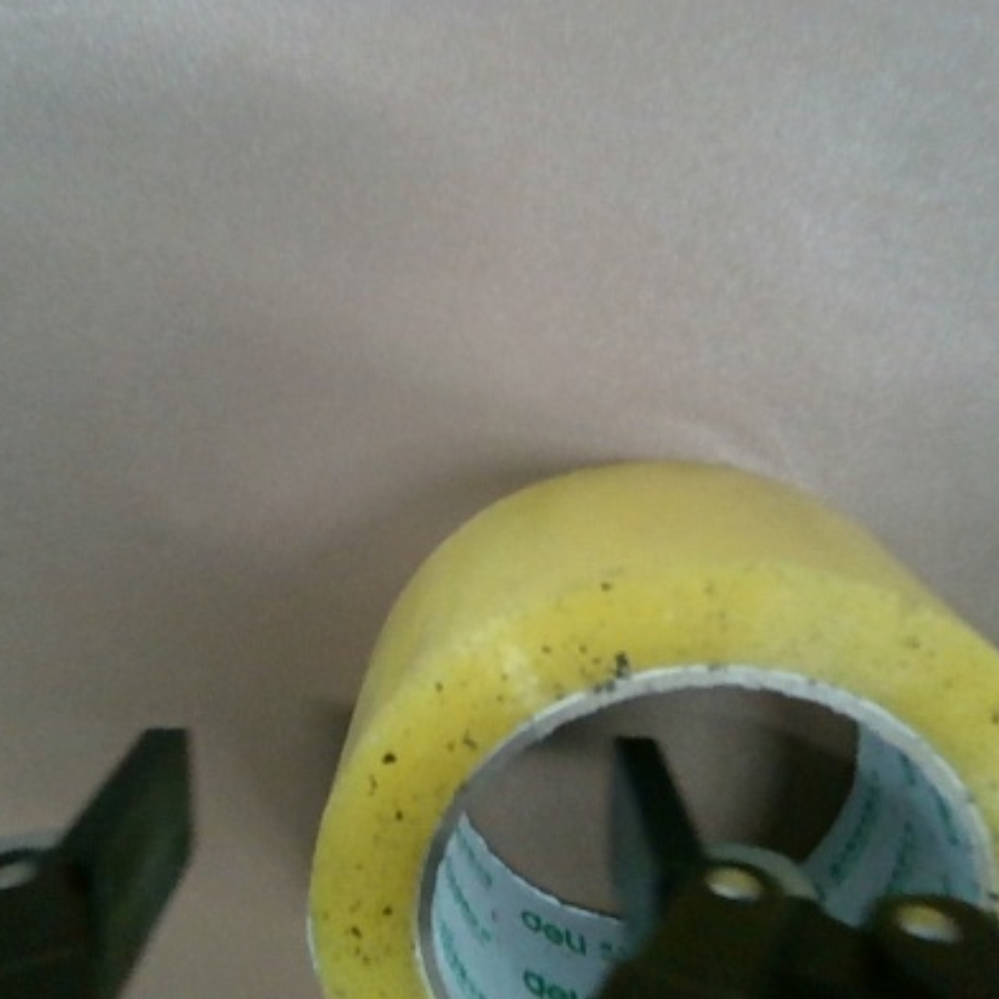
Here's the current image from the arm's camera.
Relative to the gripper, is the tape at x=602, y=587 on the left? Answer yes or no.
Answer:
No.
